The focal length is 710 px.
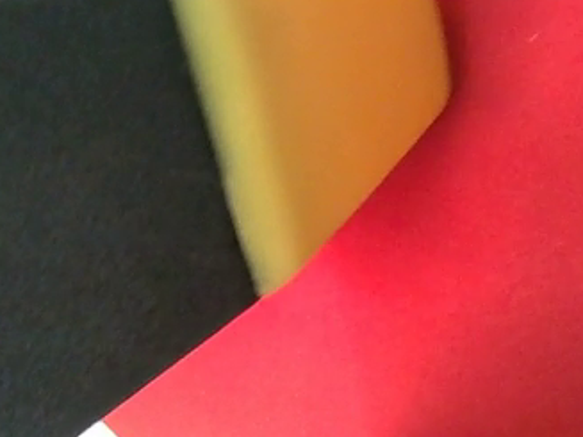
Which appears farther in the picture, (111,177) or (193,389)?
(193,389)

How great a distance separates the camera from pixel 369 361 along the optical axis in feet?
0.34

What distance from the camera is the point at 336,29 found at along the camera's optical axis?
0.07 m

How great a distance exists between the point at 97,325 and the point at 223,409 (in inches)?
2.65

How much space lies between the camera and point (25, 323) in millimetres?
63

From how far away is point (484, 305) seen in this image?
89mm

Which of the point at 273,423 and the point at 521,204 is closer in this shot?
the point at 521,204

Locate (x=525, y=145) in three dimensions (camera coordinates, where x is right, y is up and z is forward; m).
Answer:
(0.028, 0.008, 0.085)

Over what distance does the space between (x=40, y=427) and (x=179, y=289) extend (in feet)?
0.06

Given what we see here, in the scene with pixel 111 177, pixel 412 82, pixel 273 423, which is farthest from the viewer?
pixel 273 423

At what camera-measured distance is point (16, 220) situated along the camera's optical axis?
0.201 ft

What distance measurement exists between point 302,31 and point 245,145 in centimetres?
1.3

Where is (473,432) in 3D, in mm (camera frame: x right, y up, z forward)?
(24, -28, 90)

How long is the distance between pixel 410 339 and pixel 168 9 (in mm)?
56

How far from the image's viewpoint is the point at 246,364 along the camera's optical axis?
0.400 ft

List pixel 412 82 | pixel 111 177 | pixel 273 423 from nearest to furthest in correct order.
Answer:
pixel 111 177 → pixel 412 82 → pixel 273 423

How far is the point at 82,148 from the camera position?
62 mm

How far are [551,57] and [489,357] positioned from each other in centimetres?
3.6

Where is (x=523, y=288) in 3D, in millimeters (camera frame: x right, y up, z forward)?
(28, -8, 85)

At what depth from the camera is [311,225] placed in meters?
0.07

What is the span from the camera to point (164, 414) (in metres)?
0.14

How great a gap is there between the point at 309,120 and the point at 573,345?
4.1 cm
